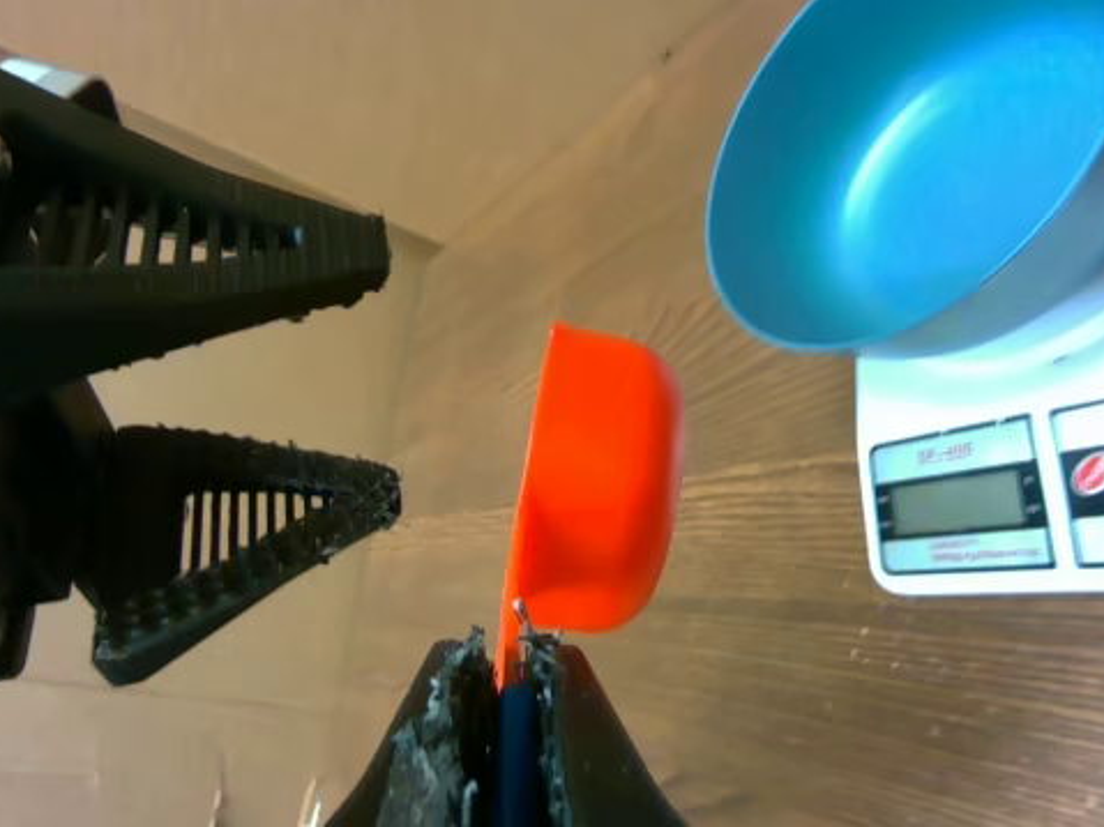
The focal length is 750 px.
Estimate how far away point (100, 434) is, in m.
0.186
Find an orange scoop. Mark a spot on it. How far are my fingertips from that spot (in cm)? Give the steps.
Where the fingertips would meet: pixel (529, 683), depth ≈ 9.5 cm
Orange scoop: pixel (600, 480), depth ≈ 12.9 cm
Ahead = object depth − fingertip depth = 12.9 − 9.5 = 3.4 cm
Right of the fingertips ≈ 1.2 cm
Down from the fingertips ≈ -2.3 cm
Distance = √(ahead² + right² + down²) = √(3.4² + 1.2² + (-2.3)²) = 4.3 cm
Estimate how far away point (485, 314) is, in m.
0.806
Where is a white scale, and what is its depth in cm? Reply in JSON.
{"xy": [1068, 445], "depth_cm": 25.9}
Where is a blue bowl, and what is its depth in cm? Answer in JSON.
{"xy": [934, 109], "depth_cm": 31.7}
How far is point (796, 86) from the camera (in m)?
0.329
